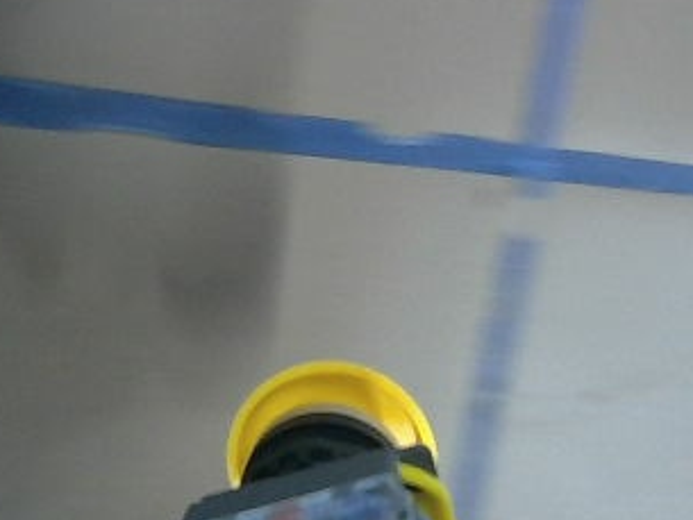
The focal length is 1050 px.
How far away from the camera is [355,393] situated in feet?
0.612

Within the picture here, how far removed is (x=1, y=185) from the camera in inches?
8.80

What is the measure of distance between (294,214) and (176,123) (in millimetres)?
46

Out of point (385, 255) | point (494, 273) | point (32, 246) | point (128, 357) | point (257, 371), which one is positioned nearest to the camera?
point (32, 246)

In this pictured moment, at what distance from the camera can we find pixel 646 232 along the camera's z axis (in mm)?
382

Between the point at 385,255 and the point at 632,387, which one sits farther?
the point at 632,387

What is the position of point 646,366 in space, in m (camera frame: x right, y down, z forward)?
(0.107, 0.039, 0.393)

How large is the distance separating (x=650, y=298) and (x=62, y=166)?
0.234 metres

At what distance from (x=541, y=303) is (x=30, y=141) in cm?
18.8

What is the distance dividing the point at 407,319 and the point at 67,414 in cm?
11.2

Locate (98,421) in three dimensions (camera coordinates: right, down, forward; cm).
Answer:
(-6.0, 3.9, 25.2)

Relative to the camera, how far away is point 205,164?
0.853ft

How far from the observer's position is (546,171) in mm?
345

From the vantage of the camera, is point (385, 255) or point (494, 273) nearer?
point (385, 255)

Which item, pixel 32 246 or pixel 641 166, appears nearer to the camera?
pixel 32 246

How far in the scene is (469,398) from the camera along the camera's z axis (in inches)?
13.33

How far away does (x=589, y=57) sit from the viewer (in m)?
0.350

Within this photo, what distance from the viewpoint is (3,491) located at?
0.778ft

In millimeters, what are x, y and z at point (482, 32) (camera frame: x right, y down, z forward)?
(39, -67, 317)

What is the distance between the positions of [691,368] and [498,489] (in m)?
0.102

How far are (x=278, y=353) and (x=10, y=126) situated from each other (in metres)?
0.101

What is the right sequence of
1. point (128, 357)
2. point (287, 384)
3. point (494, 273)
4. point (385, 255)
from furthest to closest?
point (494, 273)
point (385, 255)
point (128, 357)
point (287, 384)

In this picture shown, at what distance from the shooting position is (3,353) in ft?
0.757
